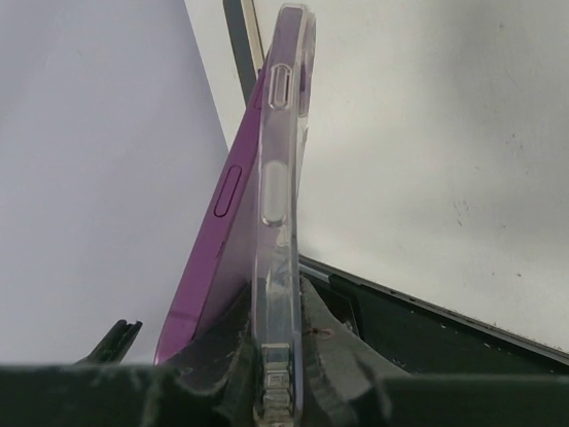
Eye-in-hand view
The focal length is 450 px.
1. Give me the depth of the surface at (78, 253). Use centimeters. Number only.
75.2
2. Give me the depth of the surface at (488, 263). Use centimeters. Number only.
26.7
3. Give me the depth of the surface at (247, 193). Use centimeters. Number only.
11.5
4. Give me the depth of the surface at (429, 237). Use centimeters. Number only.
31.5
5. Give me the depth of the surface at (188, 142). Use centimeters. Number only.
80.3
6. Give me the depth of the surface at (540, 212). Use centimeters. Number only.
22.2
